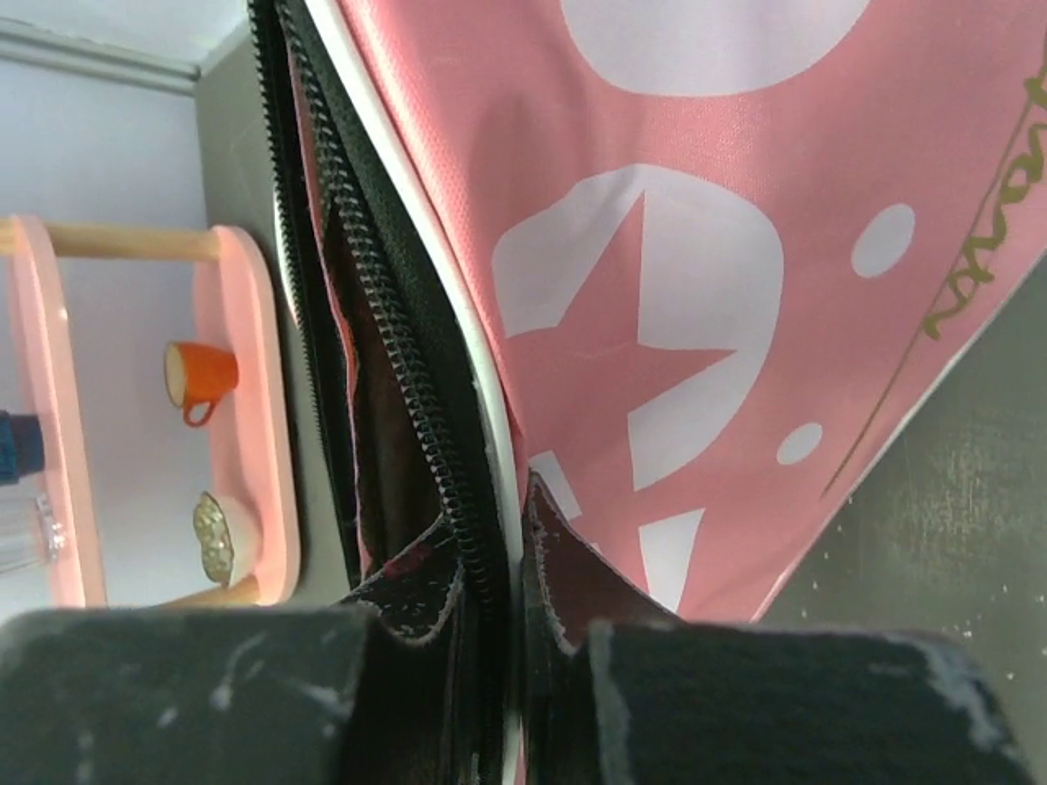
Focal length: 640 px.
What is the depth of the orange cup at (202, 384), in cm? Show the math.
Real span ≈ 8.2 cm
Edge pixels: (202, 344), (202, 426)
Span in the image = 426 - 344 = 82 px
Depth = focal length × real span / span in the image = 640 × 8.2 / 82 = 64.0 cm
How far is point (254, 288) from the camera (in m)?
0.60
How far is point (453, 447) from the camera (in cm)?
10.5
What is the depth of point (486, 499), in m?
0.11
